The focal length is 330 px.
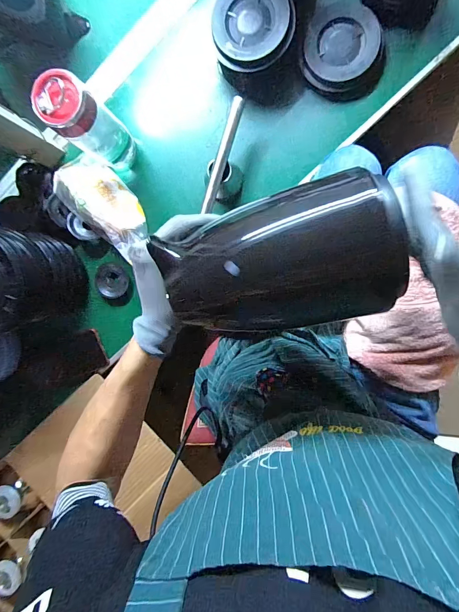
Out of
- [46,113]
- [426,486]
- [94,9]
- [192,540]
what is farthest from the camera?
[94,9]

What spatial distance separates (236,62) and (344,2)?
195mm

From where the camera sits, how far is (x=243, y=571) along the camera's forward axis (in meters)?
0.199

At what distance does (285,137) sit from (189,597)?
57.1 centimetres

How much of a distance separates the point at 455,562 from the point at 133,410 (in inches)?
11.60

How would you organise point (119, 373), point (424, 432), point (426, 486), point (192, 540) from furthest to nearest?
1. point (424, 432)
2. point (119, 373)
3. point (426, 486)
4. point (192, 540)

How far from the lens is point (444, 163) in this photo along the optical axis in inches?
16.60

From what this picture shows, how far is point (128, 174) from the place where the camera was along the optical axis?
564 mm

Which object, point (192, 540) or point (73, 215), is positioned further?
point (73, 215)

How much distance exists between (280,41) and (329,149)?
0.164m

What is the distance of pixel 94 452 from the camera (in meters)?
0.344

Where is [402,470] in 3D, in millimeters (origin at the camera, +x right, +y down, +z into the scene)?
(149, 142, 282)

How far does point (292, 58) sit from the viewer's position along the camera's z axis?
49.9 centimetres

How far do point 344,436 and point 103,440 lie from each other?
25.4 cm

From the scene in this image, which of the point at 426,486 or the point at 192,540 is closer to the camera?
the point at 192,540

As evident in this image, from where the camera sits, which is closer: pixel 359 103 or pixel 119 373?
pixel 119 373

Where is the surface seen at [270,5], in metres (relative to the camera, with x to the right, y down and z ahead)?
(0.057, -0.419, 0.453)

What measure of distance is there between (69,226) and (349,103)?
49.3cm

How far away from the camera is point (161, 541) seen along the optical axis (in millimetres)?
238

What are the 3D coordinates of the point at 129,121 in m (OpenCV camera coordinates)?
(-0.172, -0.316, 0.559)

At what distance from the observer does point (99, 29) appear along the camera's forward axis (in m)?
0.567

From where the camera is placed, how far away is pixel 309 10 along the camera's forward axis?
495 mm

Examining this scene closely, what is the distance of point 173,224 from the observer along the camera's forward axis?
31.6 cm
